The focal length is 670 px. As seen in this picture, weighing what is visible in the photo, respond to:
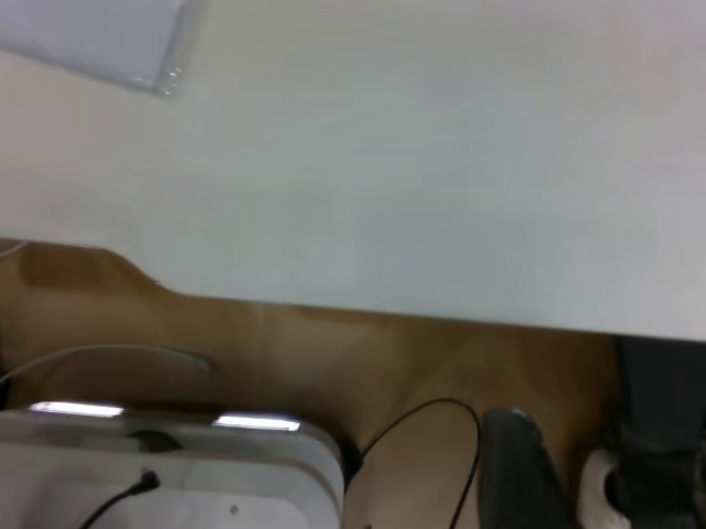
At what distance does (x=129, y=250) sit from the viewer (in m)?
0.421

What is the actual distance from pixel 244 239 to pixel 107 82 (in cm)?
13.0

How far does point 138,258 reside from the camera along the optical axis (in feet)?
1.381

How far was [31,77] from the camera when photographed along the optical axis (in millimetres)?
423

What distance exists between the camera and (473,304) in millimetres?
423

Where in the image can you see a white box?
(164, 474)

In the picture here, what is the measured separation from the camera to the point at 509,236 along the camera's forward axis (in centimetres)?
42.5

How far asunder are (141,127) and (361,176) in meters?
0.141

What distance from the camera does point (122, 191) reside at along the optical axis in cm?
42.2

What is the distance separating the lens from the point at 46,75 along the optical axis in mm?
423

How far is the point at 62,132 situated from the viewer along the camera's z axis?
423mm

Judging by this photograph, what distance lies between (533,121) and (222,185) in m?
0.200

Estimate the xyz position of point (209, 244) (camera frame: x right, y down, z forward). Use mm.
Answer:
(-87, -16, 422)

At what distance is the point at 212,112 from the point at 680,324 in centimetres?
32.2

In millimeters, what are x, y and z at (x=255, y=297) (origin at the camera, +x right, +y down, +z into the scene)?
(-58, 17, 421)

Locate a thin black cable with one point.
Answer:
(479, 442)
